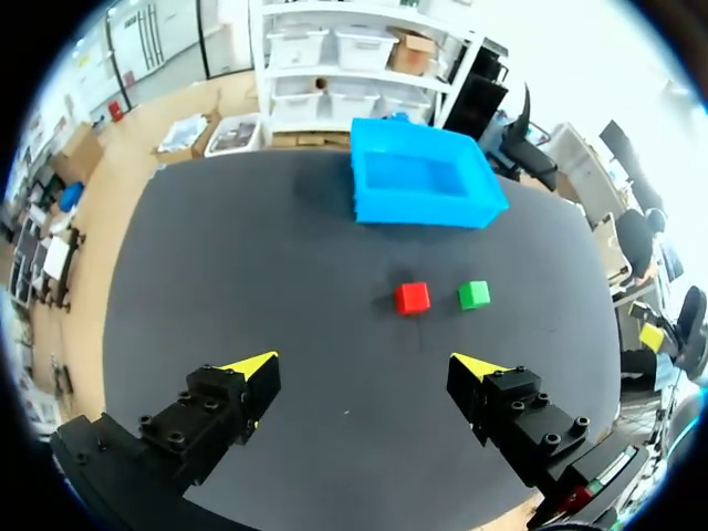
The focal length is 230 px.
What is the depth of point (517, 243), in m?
0.37
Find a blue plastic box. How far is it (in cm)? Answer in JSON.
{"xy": [418, 174], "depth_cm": 37.8}
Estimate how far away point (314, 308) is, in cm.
26.7
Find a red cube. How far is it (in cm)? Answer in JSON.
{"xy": [412, 295], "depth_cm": 26.4}
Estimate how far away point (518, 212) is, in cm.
40.4
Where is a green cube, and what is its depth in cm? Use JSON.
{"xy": [472, 292], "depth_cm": 27.9}
